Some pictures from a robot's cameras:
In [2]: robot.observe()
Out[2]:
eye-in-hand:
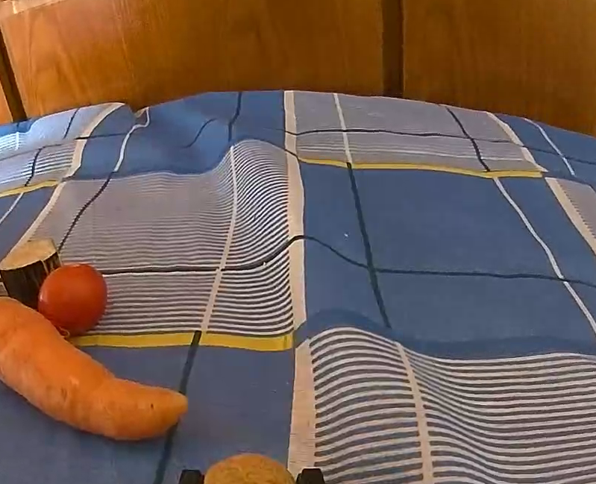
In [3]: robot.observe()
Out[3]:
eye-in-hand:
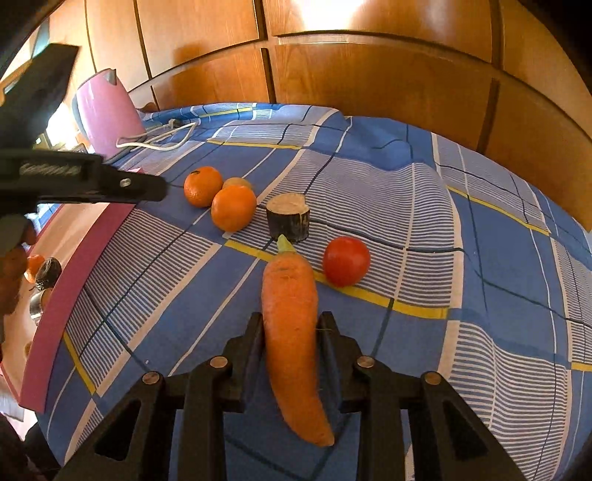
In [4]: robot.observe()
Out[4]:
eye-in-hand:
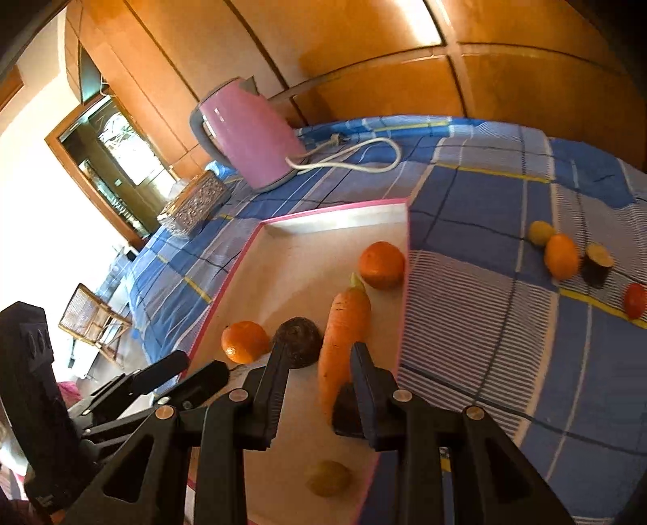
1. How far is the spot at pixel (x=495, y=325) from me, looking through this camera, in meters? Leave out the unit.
0.146
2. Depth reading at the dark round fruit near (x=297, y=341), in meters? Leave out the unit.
0.183
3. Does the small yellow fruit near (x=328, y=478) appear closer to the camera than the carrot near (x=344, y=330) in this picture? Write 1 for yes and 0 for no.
1
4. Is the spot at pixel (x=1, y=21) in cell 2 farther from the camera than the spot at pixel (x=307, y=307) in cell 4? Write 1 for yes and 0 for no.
1
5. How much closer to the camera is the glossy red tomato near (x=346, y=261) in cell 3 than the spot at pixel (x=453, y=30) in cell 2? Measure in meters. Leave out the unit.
0.266
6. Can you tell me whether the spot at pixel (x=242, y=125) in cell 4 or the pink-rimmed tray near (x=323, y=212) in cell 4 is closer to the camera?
pink-rimmed tray near (x=323, y=212) in cell 4
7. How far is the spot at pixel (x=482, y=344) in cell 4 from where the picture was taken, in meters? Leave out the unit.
0.144
